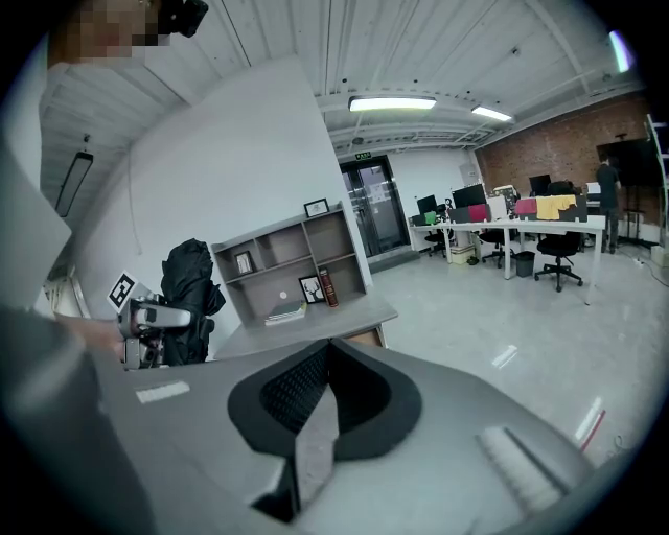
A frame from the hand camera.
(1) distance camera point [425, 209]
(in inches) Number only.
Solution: 117.3
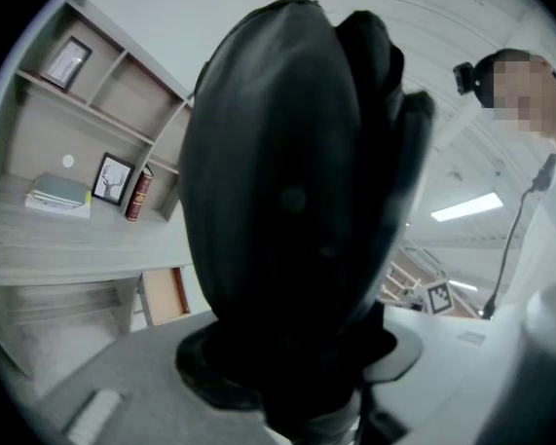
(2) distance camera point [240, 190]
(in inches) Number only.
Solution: 2.6
